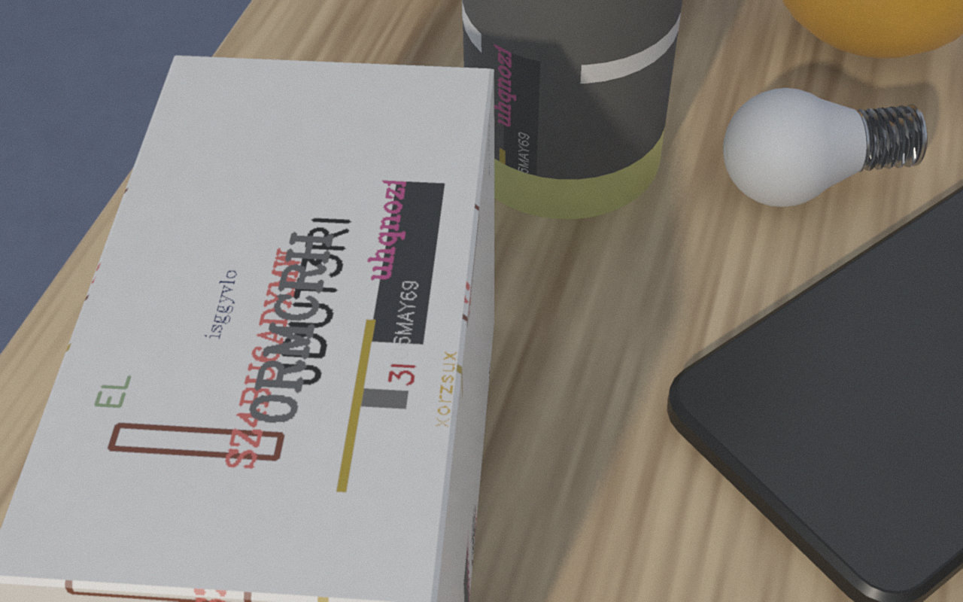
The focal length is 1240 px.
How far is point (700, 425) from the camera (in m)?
0.28
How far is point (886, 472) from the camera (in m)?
0.28
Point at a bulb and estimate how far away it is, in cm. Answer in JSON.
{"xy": [815, 144], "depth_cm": 31.6}
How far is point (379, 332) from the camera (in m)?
0.21
